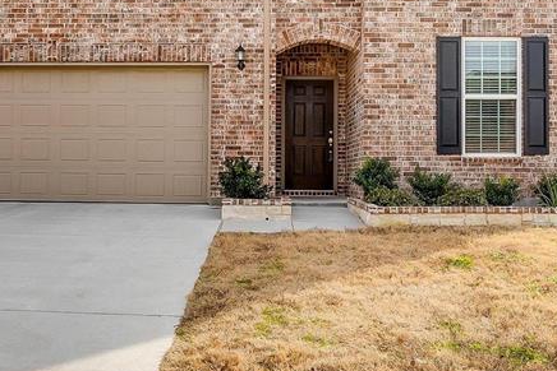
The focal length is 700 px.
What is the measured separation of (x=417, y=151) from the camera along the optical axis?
11133 mm

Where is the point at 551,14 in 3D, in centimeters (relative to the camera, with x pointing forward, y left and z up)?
(1108, -435, 275)

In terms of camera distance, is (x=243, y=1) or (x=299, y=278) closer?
(x=299, y=278)

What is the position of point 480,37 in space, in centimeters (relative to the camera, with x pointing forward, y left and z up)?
(1108, -323, 238)

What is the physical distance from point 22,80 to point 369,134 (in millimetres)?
5749

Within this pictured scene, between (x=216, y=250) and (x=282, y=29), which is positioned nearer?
(x=216, y=250)

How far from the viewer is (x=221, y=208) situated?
10115mm

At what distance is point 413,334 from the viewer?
4.73 metres

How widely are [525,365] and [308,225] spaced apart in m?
5.44

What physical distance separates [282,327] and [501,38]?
26.0 feet

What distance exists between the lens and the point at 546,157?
11202 millimetres

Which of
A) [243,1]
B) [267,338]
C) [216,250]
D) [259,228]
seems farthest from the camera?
[243,1]

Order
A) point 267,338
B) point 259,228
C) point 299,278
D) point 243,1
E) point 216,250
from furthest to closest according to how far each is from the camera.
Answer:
point 243,1, point 259,228, point 216,250, point 299,278, point 267,338

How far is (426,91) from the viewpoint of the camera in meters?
11.1

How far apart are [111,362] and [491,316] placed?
8.90 ft

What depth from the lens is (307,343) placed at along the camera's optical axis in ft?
14.7

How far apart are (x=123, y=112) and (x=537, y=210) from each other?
21.3 ft

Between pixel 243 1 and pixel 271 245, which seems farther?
pixel 243 1

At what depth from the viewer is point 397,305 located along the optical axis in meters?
5.43

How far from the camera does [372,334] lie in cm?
471

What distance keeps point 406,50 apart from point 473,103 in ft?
4.49

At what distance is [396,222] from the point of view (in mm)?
9488

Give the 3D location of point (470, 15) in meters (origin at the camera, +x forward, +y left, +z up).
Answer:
(11.04, -3.07, 2.73)
